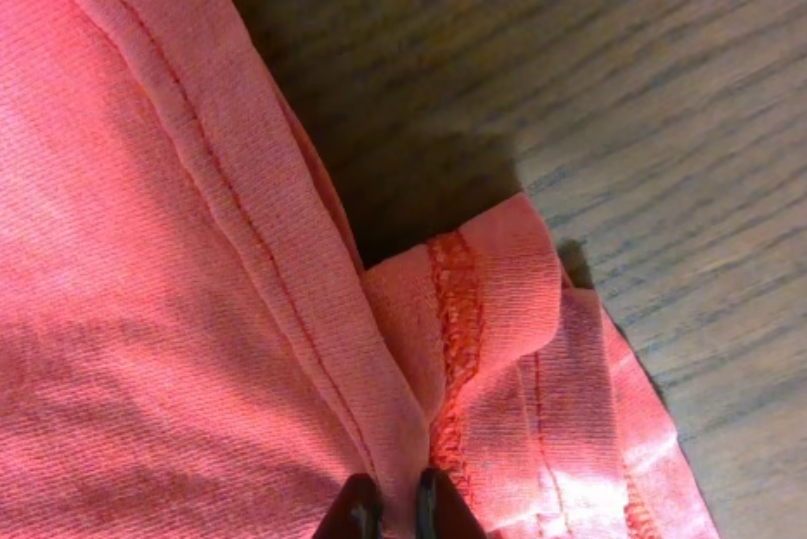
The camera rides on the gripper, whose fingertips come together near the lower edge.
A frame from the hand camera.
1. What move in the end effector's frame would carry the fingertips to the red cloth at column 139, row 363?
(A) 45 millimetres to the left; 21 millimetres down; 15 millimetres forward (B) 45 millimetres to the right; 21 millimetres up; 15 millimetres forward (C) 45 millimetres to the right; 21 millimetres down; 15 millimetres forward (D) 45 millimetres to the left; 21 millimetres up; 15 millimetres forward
(D)
